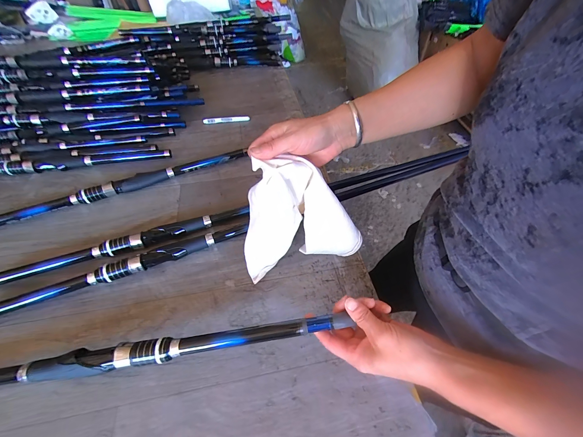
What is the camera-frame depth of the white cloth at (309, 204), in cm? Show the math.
Opposite edges: (255, 158), (255, 284)
Real size across the view ≈ 18.3 cm
Size in pixels = 284 − 158 = 126 px
Focal length ≈ 260 px
Distance = focal length × real size / size in pixels = 260 × 18.3 / 126 = 37.8 cm
